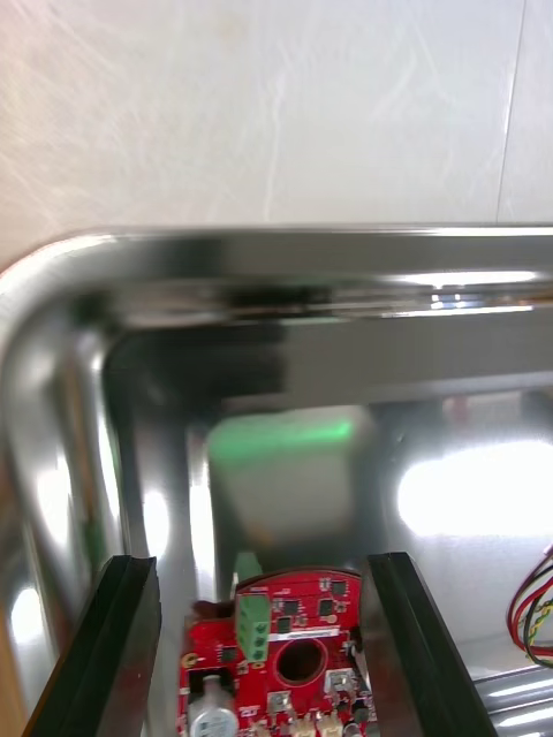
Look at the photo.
[request] Along the viewing direction, how far away is the board near (288, 663)?
[reply] About 170mm from the camera.
[request] Along the viewing direction, how far away is the tray near (288, 249)?
[reply] About 105mm from the camera.
[request] Along the viewing direction, how far away is pixel (520, 164)?
[reply] About 141mm from the camera.
[request] Along the viewing direction, how far away is pixel (530, 683)?
[reply] About 216mm from the camera.
[request] Along the viewing direction, how far away is pixel (375, 96)?
[reply] About 128mm from the camera.
[request] Along the viewing direction, how far away is pixel (146, 265)?
[reply] About 100mm from the camera.
